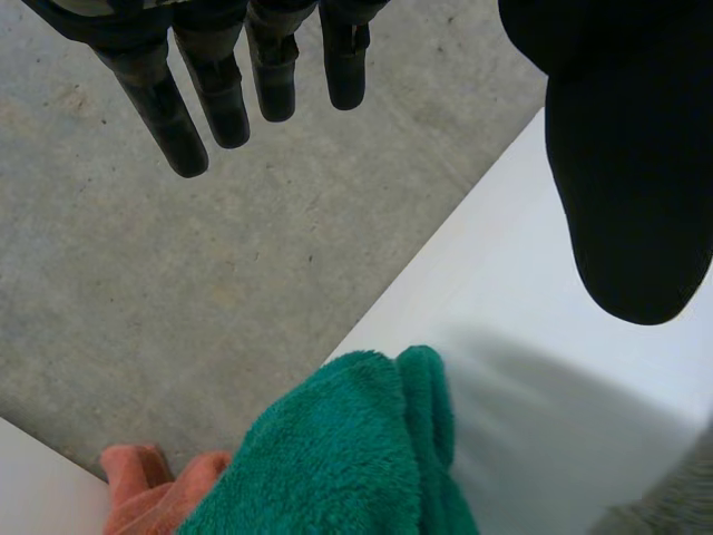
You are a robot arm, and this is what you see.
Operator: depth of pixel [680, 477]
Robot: 152 mm.
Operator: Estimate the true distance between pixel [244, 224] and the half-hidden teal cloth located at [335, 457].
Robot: 412 mm.
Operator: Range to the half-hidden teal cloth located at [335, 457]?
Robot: 151 mm.
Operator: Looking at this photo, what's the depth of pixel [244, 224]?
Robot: 524 mm.
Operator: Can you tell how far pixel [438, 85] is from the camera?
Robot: 557 mm.
